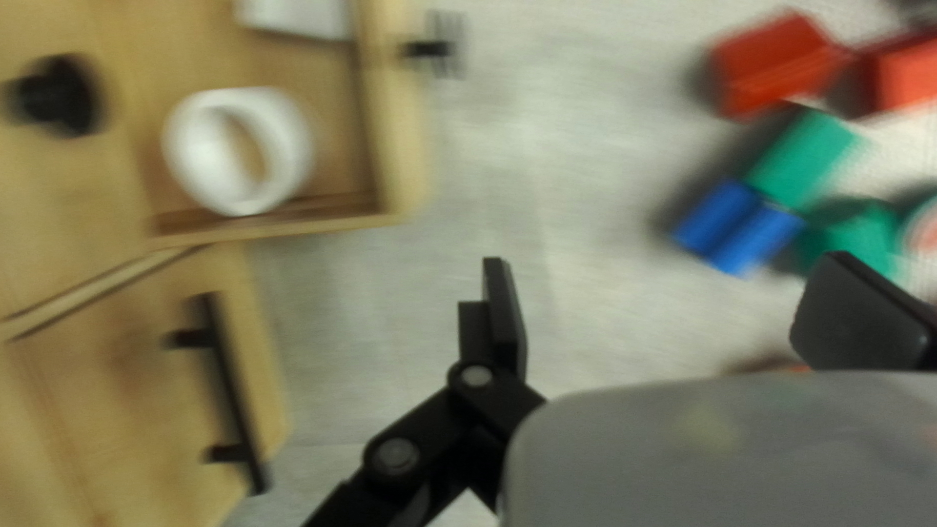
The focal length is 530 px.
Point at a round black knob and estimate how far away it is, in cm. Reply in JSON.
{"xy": [58, 95], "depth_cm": 19.2}
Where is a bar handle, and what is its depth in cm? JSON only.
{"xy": [230, 395], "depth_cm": 28.5}
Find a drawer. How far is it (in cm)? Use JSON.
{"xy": [407, 146], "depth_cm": 23.6}
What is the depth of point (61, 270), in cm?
21.1
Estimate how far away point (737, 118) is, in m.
0.270
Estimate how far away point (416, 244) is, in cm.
33.1
